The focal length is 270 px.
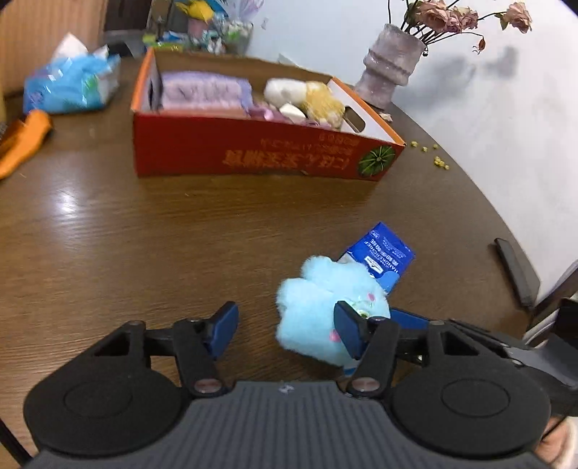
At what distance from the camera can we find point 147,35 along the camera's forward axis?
2.117 m

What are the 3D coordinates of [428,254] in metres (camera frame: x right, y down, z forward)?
(0.182, 0.017, 0.318)

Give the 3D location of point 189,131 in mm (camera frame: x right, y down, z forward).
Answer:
(-84, -93, 206)

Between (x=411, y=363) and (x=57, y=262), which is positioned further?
(x=411, y=363)

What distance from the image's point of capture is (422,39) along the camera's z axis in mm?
477

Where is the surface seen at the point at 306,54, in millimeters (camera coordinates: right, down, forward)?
(90, -967, 1156)

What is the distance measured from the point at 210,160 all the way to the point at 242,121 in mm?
50

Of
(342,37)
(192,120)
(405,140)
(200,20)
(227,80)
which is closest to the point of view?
(192,120)

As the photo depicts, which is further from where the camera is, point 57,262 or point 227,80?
point 227,80

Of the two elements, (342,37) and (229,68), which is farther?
(342,37)

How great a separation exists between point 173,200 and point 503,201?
77.5cm

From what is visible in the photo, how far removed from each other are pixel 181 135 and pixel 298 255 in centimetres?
14.8

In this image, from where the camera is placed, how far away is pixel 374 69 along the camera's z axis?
0.573 metres

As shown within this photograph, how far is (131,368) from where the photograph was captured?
5.8 centimetres

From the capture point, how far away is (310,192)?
11.80 inches

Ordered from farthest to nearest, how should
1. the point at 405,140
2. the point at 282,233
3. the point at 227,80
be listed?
the point at 405,140 → the point at 227,80 → the point at 282,233

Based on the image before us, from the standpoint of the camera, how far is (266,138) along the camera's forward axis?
24.4 cm

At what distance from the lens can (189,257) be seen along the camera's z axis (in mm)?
200

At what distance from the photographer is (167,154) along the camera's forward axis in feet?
0.712

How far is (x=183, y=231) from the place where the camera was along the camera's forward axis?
21.1 cm

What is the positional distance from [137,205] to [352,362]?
0.212 meters

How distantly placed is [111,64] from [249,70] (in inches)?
8.65

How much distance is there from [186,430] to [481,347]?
0.295ft
